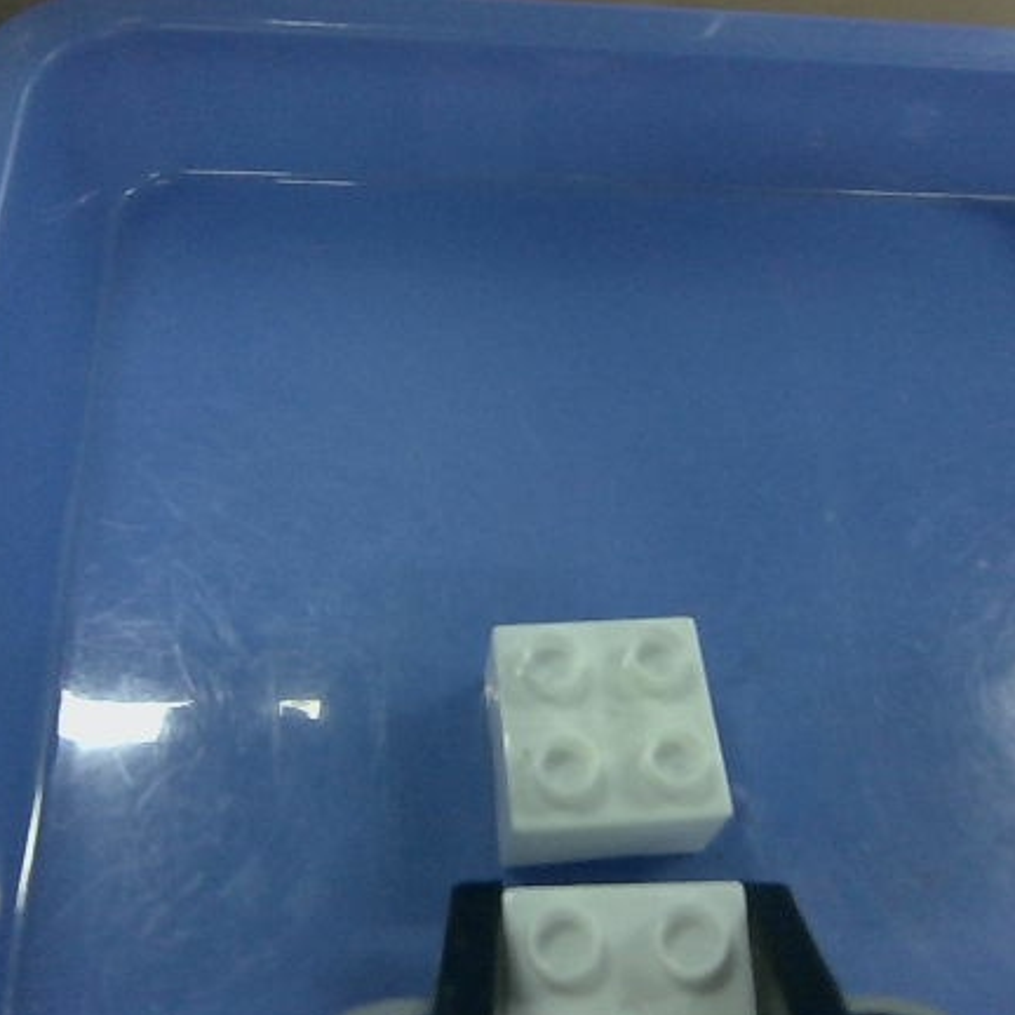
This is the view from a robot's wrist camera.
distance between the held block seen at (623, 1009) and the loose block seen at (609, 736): 3.7 cm
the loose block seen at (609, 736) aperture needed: 3.3 cm
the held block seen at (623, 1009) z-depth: 14.3 cm
